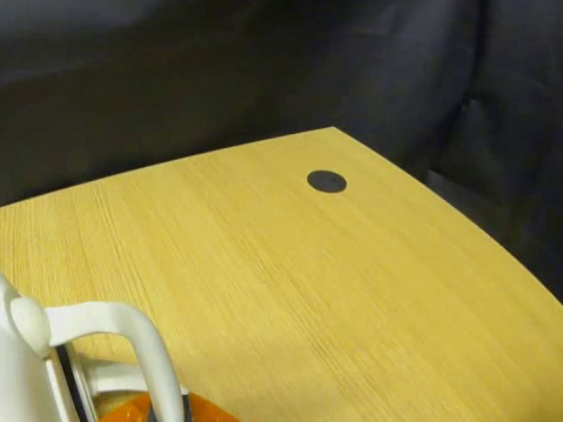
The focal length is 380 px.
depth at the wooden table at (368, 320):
0.327 metres
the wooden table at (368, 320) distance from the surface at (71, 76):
0.414 metres
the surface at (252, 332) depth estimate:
0.298 metres
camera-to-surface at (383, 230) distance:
0.432 metres
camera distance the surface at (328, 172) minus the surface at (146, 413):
0.403 metres
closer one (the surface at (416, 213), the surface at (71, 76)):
The surface at (71, 76)
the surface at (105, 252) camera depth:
0.341 metres
